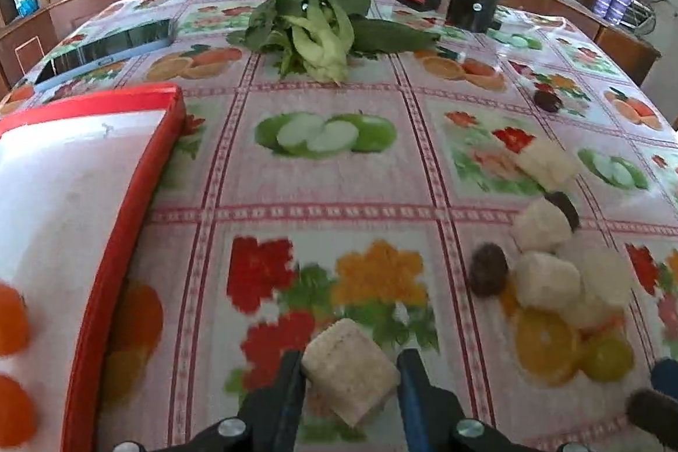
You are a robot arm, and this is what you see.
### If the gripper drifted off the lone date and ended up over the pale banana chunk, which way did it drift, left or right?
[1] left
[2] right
1

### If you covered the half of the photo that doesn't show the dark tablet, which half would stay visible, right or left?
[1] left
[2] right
1

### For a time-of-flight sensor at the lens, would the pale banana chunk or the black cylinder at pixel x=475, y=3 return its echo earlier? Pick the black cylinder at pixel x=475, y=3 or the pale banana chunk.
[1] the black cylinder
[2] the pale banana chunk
2

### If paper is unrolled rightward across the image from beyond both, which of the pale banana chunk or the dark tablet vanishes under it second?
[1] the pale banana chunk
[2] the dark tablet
1

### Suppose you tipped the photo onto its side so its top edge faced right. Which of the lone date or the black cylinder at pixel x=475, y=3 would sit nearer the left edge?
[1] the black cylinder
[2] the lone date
2

